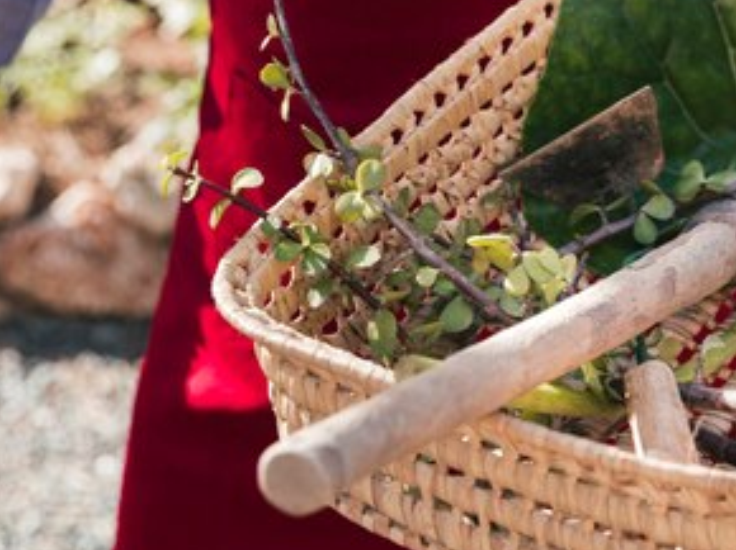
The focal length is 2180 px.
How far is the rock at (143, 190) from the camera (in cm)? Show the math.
Edge pixels: (116, 149), (167, 238)
Actual span ≈ 17.5 cm
Span in pixels = √((167 − 116)² + (238 − 149)²) = 103 px
Distance = focal length × actual span ÷ span in pixels = 2180 × 17.5 ÷ 103 = 370.4 cm
